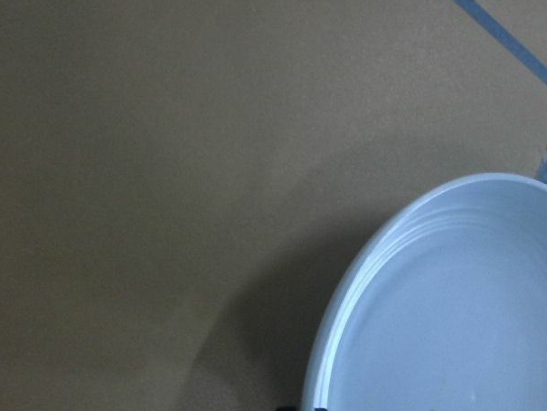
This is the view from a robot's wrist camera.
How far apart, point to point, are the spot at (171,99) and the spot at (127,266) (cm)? About 7.1 cm apart.
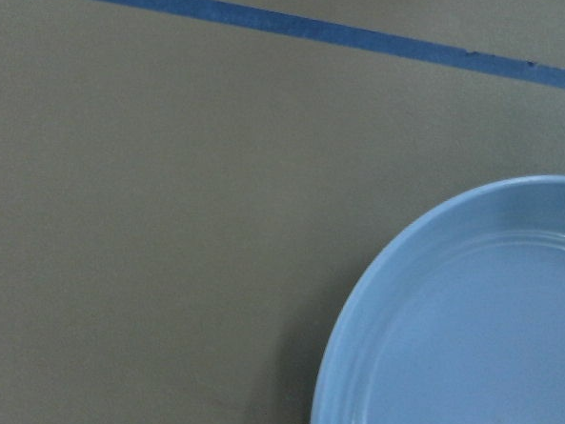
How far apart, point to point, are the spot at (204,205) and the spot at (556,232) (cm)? About 14.4 cm apart.
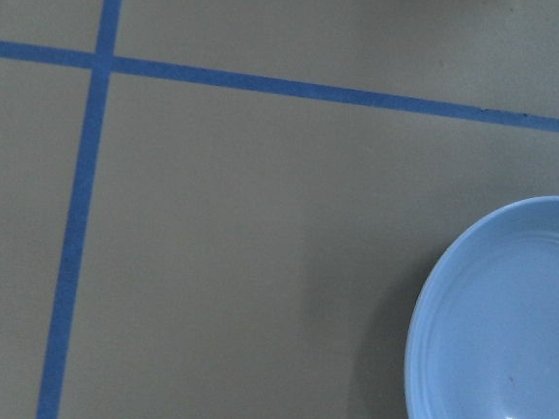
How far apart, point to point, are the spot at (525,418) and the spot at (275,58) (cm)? About 25.2 cm apart.
